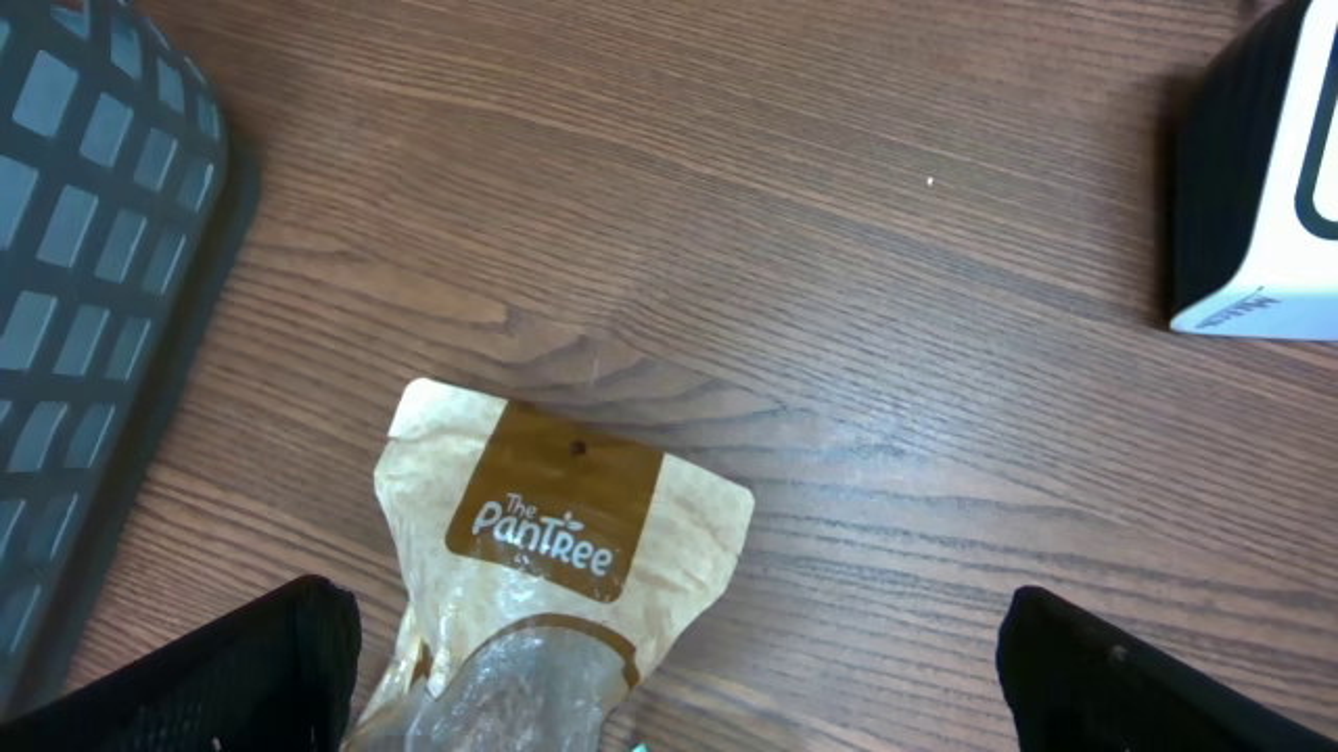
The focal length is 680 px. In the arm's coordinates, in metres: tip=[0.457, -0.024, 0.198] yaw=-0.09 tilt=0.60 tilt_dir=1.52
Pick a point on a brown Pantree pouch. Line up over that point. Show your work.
Brown Pantree pouch: at (569, 533)
Spot straight below the gripper: (680, 527)
Gap right in the image ≈ -0.040 m
Gap up in the image ≈ -0.001 m
Image right, in the arm's axes = (cos(yaw), sin(yaw)) = (cos(-0.09), sin(-0.09)) = (0.996, -0.090)
Image up, in the arm's axes = (-sin(yaw), cos(yaw)) = (0.090, 0.996)
Move = gap right × image right + gap up × image up = -0.040 × (0.996, -0.090) + (-0.001) × (0.090, 0.996) = (-0.040, 0.003) m
New position = tip + move = (0.457, -0.024) + (-0.040, 0.003) = (0.417, -0.021) m
Length of the move = √((-0.040)² + 0.003²) = 0.040 m
Lined up already (within 0.02 m)? 0.040 ≥ 0.02, so no
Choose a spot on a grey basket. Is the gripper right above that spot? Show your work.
Grey basket: at (113, 138)
Spot straight below the gripper: (680, 527)
Gap right in the image ≈ -0.189 m
Gap up in the image ≈ 0.130 m
Image right, in the arm's axes = (cos(yaw), sin(yaw)) = (cos(-0.09), sin(-0.09)) = (0.996, -0.090)
Image up, in the arm's axes = (-sin(yaw), cos(yaw)) = (0.090, 0.996)
Move = gap right × image right + gap up × image up = -0.189 × (0.996, -0.090) + 0.130 × (0.090, 0.996) = (-0.177, 0.146) m
New position = tip + move = (0.457, -0.024) + (-0.177, 0.146) = (0.280, 0.122) m
Length of the move = √((-0.177)² + 0.146²) = 0.229 m
Lined up (within 0.02 m)? 0.229 ≥ 0.02, so no
